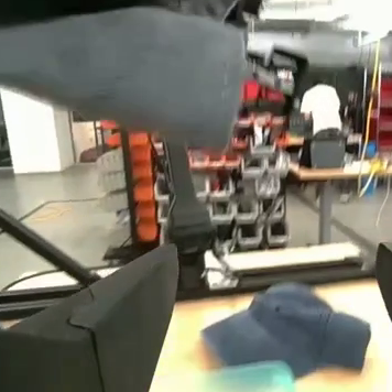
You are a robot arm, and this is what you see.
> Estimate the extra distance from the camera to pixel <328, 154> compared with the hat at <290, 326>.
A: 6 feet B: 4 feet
A
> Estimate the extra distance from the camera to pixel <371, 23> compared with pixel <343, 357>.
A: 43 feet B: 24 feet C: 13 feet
C
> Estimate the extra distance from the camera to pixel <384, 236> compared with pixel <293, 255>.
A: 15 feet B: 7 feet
B
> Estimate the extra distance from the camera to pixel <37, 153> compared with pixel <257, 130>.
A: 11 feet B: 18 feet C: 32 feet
A
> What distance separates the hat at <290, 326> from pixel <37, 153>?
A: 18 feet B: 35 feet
A
